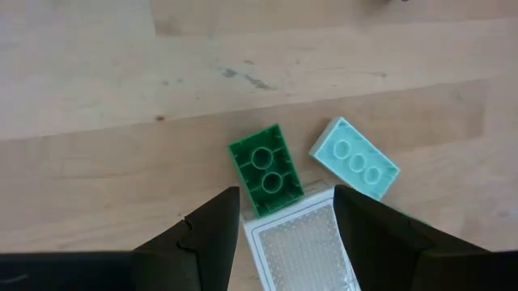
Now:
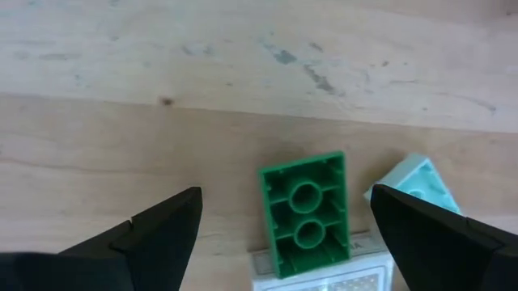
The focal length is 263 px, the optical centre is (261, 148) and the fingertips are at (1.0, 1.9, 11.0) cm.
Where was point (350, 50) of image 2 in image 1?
[272, 59]
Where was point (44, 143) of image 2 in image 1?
[85, 161]
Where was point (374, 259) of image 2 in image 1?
[325, 194]
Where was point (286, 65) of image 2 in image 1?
[231, 78]
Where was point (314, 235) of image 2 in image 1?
[276, 184]
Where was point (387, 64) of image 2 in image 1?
[300, 62]
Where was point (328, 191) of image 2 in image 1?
[277, 152]
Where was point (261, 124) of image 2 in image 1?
[224, 119]
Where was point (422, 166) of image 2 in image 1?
[340, 123]
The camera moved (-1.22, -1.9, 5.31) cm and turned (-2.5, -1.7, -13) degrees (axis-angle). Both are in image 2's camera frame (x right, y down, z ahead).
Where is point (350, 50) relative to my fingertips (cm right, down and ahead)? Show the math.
Match in image 1: (272, 59)
Lens distortion: small
With the camera's turn undone = (272, 59) rotated by (2.5, 1.7, 13) degrees = (301, 52)
Disparity in x = 301 - 350 = -49 px
Pixels from centre = 301 - 261 = 40 px
Depth = (focal length × move right - pixels from centre × move ahead) / disparity = (263 × (-1.22) - 40 × 5.31) / (-49) = (-320.86 - 212.4) / (-49) = -533.26 / (-49) = 10.9 cm
Right of the camera = (x - centre x) × depth / focal length = (350 - 261) × 10.9 / 263 = 3.7 cm
Down from the camera = (y - centre y) × depth / focal length = (50 - 148) × 10.9 / 263 = -4.1 cm
From the fingertips = (right, down, depth) - fingertips = (3.7, -4.1, 10.9) - (1.0, 1.9, 11.0) = (2.7, -6.0, -0.1) cm
If I closed now, would that point be between the fingertips? no
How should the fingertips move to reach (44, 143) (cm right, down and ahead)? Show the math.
Match in image 1: (85, 161)
Lens distortion: small
With the camera's turn undone = (85, 161) rotated by (2.5, 1.7, 13) degrees = (99, 111)
Disparity in x = 99 - 44 = 55 px
Pixels from centre = 99 - 261 = -162 px
Depth = (focal length × move right - pixels from centre × move ahead) / disparity = (263 × (-1.22) - (-162) × 5.31) / 55 = (-320.86 - (-860.22)) / 55 = 539.36 / 55 = 9.8 cm
Right of the camera = (x - centre x) × depth / focal length = (44 - 261) × 9.8 / 263 = -8.1 cm
Down from the camera = (y - centre y) × depth / focal length = (143 - 148) × 9.8 / 263 = -0.2 cm
From the fingertips = (right, down, depth) - fingertips = (-8.1, -0.2, 9.8) - (1.0, 1.9, 11.0) = (-9.1, -2.1, -1.2) cm
If I closed now, would that point be between the fingertips? no
